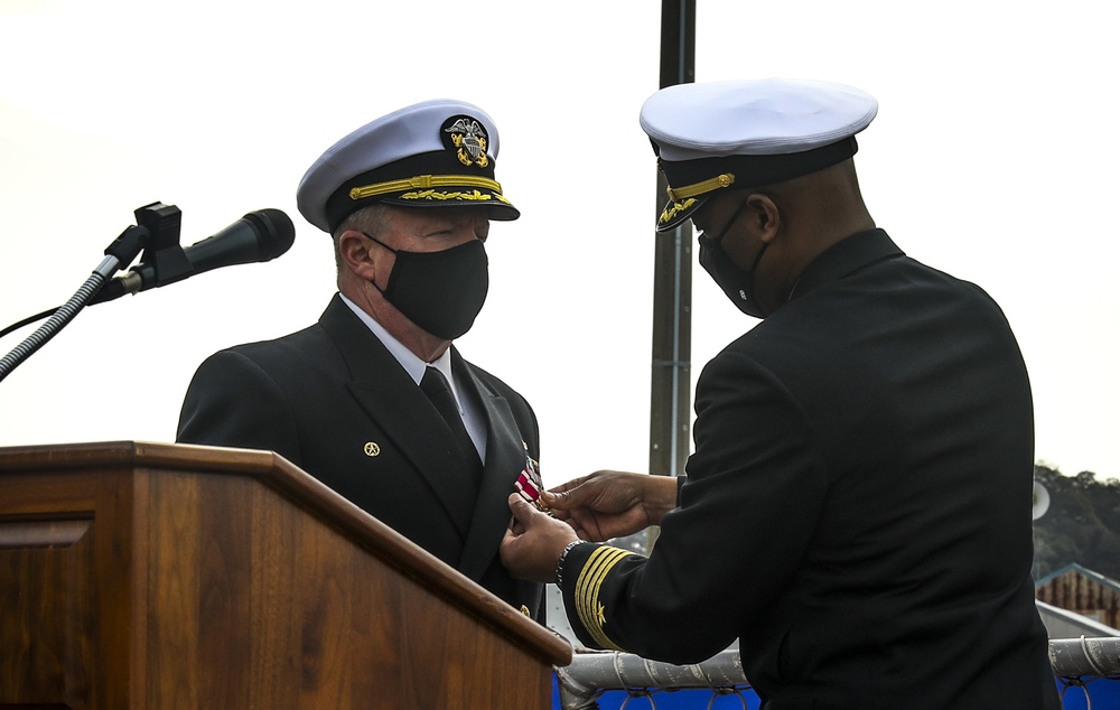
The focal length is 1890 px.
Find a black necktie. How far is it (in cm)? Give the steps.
Pixel: (448, 410)
Opposite edges: (427, 367), (476, 465)
Size in pixels = √((476 − 427)² + (465 − 367)²) = 110 px
True size ≈ 12.2 cm
Distance from the camera = focal length × true size / size in pixels = 1890 × 12.2 / 110 = 209.6 cm
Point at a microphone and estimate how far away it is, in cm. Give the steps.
Pixel: (213, 254)
Opposite edges: (90, 301), (294, 225)
Size in pixels = √((294 − 90)² + (301 − 225)²) = 218 px
True size ≈ 19.4 cm
Distance from the camera = focal length × true size / size in pixels = 1890 × 19.4 / 218 = 168.2 cm
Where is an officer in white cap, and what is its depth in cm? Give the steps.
Pixel: (393, 346)
Opposite edges: (389, 118), (398, 530)
Size in pixels = √((398 − 389)² + (530 − 118)²) = 412 px
True size ≈ 46.0 cm
Distance from the camera = focal length × true size / size in pixels = 1890 × 46.0 / 412 = 211.0 cm
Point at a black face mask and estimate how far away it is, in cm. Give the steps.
Pixel: (439, 287)
Opposite edges: (371, 282), (488, 288)
Size in pixels = √((488 − 371)² + (288 − 282)²) = 117 px
True size ≈ 13.2 cm
Distance from the camera = focal length × true size / size in pixels = 1890 × 13.2 / 117 = 213.2 cm
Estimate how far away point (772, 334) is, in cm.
175.1
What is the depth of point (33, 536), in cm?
139.8
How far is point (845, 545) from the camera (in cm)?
172.6
